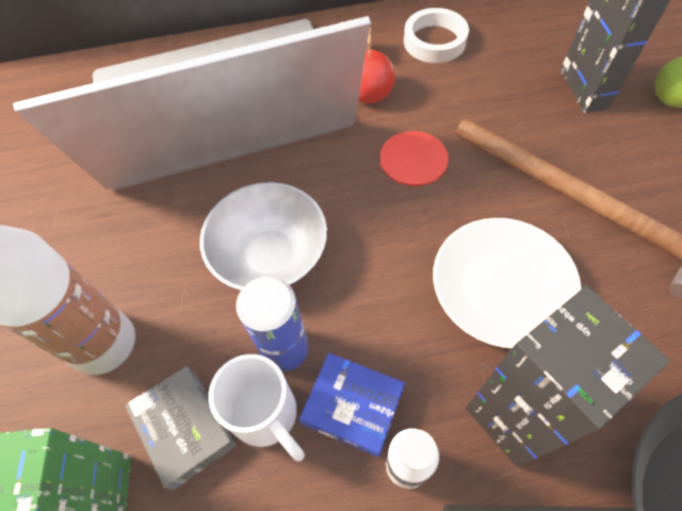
From the viewpoint of this photo, the mug at (255, 401) is 54.6 cm away.
The depth of the coaster at (413, 159) is 69.4 cm.
Out of the box at (179, 428) and the spot at (452, 253), closest to the camera is the box at (179, 428).
The spot at (521, 274) appears at a camera distance of 60.5 cm.
Checking the spot at (4, 478) against the spot at (124, 129), the one with less depth is the spot at (4, 478).
As the crow flies, the mug at (255, 401) to the box at (179, 428) is 7.9 cm.
The distance between the camera and the spot at (149, 310) comes out to 60.7 cm.
The camera sees the spot at (306, 364) at a depth of 56.8 cm.
